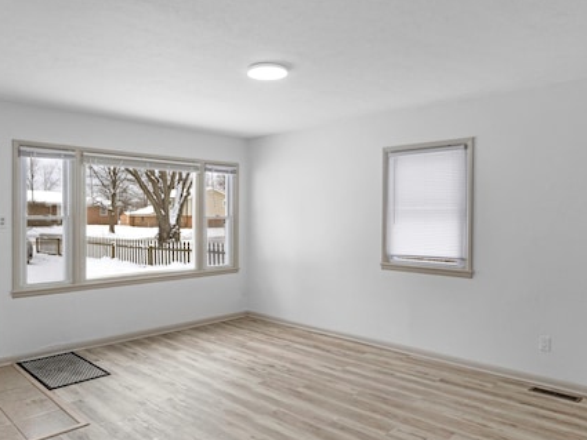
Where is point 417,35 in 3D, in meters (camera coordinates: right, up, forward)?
(0.76, 1.13, 2.99)

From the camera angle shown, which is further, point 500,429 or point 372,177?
point 372,177

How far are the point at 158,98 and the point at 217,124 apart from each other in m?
1.31

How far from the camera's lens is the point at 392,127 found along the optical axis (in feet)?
16.9

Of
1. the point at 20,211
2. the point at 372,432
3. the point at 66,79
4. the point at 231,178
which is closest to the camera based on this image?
the point at 372,432

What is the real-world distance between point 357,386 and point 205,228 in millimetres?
3142

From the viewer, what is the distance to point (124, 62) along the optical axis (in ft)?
11.1

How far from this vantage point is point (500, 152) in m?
4.45

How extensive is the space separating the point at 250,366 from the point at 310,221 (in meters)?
2.11

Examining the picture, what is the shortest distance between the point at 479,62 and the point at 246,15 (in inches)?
72.3

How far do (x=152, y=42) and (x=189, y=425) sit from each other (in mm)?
2576

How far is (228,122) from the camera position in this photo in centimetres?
551

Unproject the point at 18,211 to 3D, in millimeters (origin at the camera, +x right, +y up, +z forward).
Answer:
(-2715, 82, 4552)

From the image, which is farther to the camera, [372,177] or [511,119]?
[372,177]

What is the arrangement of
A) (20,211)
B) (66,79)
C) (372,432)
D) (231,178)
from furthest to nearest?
(231,178) → (20,211) → (66,79) → (372,432)

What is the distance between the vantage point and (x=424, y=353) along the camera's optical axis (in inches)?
193

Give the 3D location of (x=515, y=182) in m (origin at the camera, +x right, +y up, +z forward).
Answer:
(1.98, 0.33, 4.36)

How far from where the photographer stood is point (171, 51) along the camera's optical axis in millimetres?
3190

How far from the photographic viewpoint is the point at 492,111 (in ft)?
14.7

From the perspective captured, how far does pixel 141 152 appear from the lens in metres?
5.53

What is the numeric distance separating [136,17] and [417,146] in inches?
125

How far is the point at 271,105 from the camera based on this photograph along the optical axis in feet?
15.5

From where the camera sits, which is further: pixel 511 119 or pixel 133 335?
pixel 133 335
